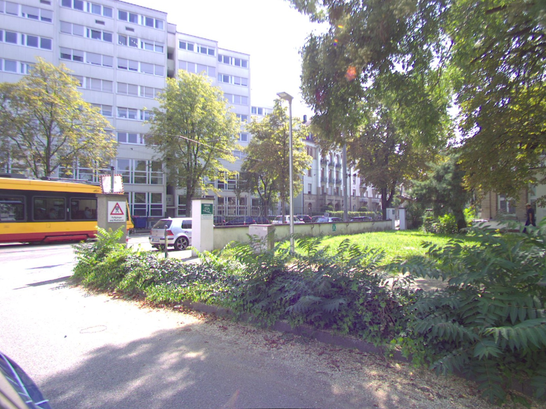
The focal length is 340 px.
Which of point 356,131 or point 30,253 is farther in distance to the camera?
point 30,253

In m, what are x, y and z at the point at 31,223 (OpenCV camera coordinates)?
(-12.10, 0.92, 17.53)

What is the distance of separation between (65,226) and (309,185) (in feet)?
167

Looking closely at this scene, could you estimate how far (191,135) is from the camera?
1272 inches

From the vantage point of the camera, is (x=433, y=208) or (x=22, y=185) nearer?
(x=22, y=185)

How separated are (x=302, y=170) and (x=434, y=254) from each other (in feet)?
46.6

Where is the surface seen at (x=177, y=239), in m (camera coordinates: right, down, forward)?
(-4.03, 1.43, 14.63)

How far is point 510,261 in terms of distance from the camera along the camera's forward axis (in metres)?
7.38

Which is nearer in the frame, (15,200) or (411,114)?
(411,114)

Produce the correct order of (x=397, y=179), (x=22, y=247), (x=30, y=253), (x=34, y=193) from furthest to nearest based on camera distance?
(x=397, y=179) > (x=34, y=193) > (x=22, y=247) > (x=30, y=253)

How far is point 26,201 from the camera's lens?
56.8ft

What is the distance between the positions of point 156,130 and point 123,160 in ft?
17.0

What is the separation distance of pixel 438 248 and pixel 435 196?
9877 mm

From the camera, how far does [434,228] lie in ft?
68.7

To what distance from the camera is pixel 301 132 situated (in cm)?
2120

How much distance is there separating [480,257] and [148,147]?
31.1 m

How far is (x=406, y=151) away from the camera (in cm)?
2931

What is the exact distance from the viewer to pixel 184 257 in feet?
35.4

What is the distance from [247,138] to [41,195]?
119 ft

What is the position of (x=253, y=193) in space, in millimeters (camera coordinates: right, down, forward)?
(-2657, -1517, 48046)

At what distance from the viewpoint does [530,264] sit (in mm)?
6868

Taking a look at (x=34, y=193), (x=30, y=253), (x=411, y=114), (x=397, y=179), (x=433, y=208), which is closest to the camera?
(x=411, y=114)

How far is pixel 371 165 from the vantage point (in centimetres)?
3339
